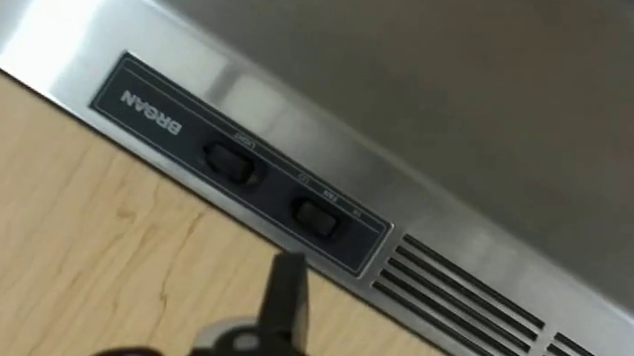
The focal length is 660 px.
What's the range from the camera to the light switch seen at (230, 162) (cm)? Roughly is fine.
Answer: 30 cm
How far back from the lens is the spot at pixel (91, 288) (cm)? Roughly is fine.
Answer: 30 cm
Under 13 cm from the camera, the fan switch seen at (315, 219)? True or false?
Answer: false
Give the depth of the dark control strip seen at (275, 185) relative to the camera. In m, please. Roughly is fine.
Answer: 0.30 m
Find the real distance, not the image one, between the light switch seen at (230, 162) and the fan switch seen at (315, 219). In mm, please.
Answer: 46 mm
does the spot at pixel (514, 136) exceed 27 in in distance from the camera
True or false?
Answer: false
